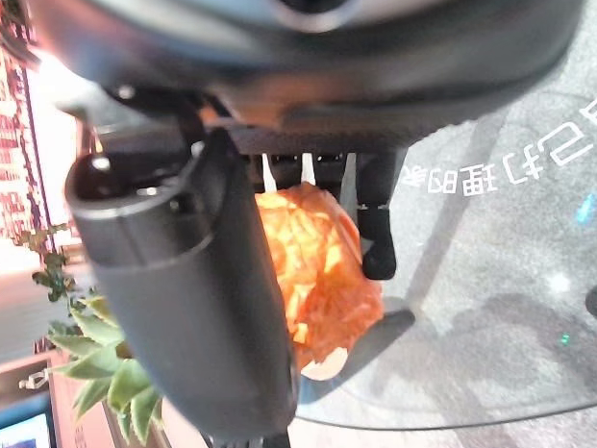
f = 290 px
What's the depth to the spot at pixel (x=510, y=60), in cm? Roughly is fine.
It's about 5 cm away.
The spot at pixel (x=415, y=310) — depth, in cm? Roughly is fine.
The spot at pixel (x=415, y=310) sits about 65 cm away.
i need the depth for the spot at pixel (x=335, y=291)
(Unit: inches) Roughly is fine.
Close to 5 in.
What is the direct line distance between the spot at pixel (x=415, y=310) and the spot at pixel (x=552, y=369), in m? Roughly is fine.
Looks like 0.24 m.
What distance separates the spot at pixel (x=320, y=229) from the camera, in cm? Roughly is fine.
Depth: 13 cm.
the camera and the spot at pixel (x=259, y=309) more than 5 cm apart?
yes
